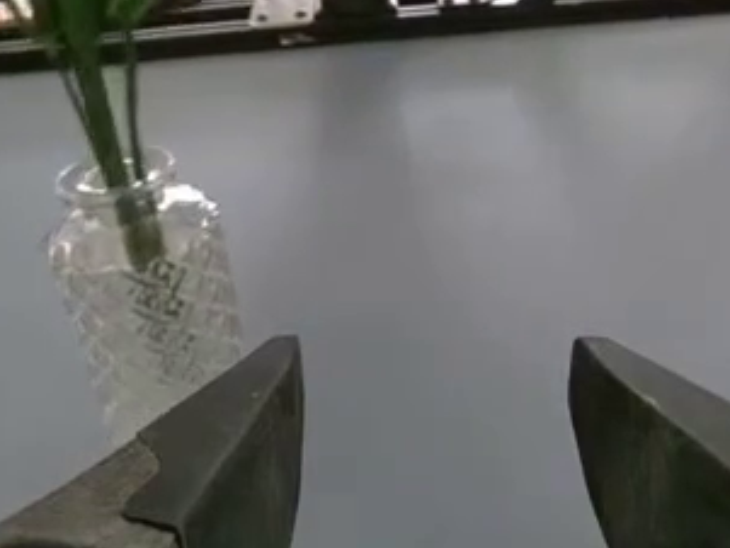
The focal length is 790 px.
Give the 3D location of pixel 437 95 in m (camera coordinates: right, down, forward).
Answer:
(0.050, -0.121, 0.528)

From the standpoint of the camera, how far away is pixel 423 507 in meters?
0.289

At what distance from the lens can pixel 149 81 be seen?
578 mm

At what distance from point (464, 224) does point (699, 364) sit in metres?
0.139

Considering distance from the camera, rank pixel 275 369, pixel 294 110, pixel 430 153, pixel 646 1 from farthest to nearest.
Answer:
1. pixel 646 1
2. pixel 294 110
3. pixel 430 153
4. pixel 275 369

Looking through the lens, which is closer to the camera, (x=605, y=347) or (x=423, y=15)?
(x=605, y=347)

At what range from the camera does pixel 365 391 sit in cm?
33.3

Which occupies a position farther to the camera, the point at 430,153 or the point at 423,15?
the point at 423,15

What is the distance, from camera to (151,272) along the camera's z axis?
22.5cm

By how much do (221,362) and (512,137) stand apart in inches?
11.25

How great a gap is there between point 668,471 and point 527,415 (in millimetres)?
244

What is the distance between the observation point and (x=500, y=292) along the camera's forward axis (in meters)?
0.374

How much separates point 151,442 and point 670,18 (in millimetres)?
615

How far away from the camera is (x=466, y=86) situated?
1.752 feet

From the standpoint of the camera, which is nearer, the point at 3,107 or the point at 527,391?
the point at 527,391

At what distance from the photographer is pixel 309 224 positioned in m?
0.426

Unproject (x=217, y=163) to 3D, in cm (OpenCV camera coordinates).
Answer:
(-9.1, -6.8, 48.0)

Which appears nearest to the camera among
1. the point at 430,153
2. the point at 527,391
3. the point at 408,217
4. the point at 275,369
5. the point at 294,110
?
the point at 275,369

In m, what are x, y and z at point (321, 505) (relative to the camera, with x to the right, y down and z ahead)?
(-0.016, 0.085, 0.293)

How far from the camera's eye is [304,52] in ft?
1.954

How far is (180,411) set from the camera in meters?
0.083

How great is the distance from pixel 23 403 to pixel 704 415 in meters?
0.322

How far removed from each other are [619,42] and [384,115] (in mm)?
195
